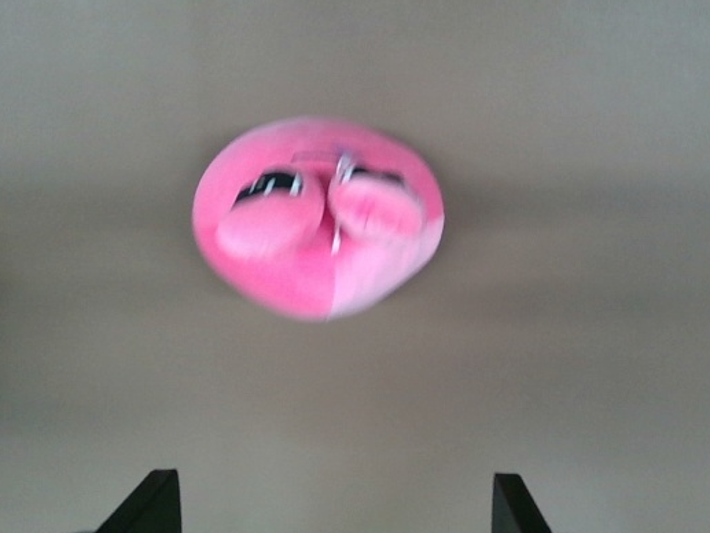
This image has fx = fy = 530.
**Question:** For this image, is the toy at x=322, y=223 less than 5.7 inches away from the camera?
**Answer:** No.

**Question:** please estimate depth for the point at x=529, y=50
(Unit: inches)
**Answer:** I'd say 17.0 inches.

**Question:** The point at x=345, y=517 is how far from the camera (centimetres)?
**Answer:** That's 60.4 centimetres.

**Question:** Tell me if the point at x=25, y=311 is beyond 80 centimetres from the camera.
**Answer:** No.

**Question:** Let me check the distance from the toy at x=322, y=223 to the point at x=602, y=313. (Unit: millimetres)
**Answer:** I'd say 339 millimetres.

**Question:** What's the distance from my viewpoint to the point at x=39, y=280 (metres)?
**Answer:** It's about 0.505 metres away.

